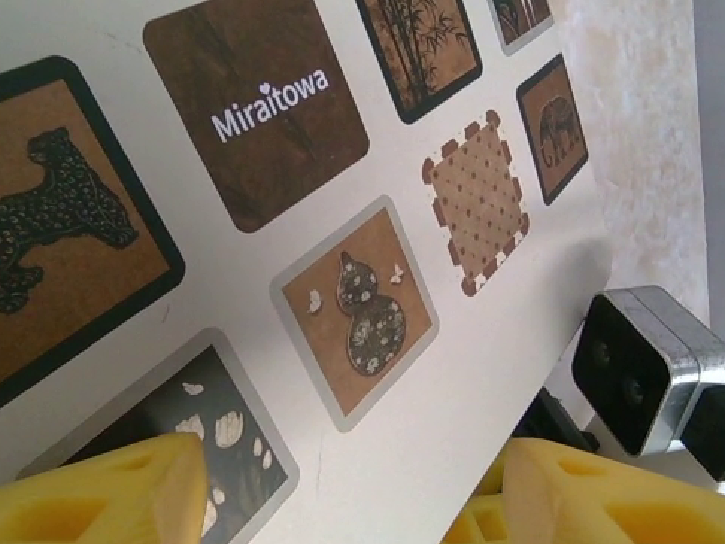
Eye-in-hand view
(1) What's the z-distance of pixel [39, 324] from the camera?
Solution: around 0.081 m
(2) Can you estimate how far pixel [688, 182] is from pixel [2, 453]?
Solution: around 0.605 m
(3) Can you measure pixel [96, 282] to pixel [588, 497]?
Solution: around 0.073 m
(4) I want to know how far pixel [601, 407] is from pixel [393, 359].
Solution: around 0.099 m
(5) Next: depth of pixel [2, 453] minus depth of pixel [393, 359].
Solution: around -0.057 m
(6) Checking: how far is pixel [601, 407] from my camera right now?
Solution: around 0.198 m
